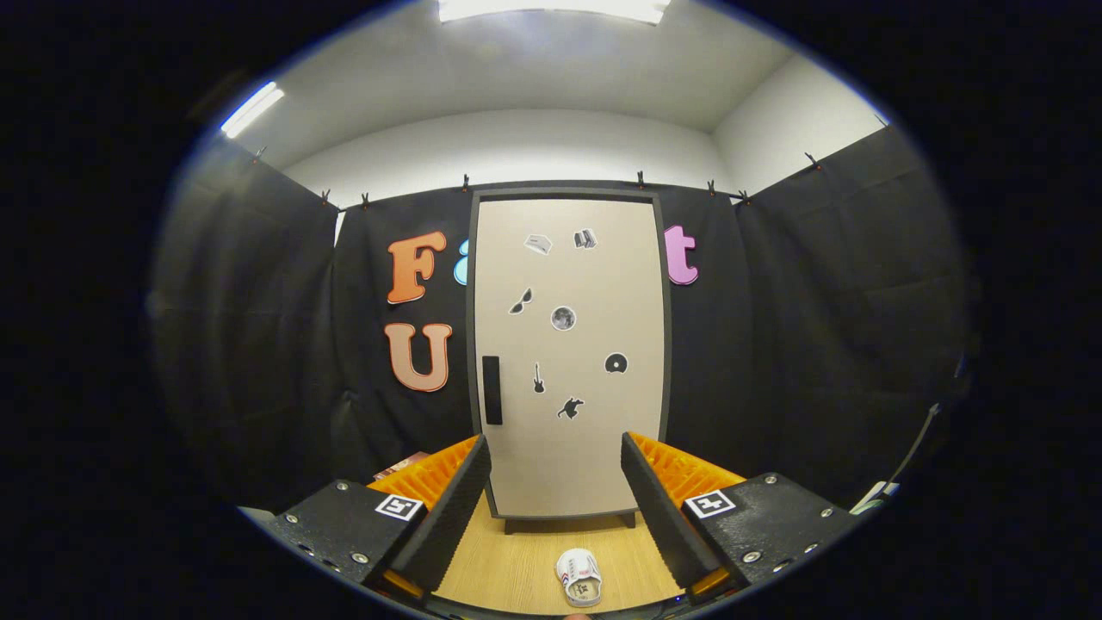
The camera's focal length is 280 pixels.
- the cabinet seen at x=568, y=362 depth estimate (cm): 50
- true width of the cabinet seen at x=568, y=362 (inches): 14
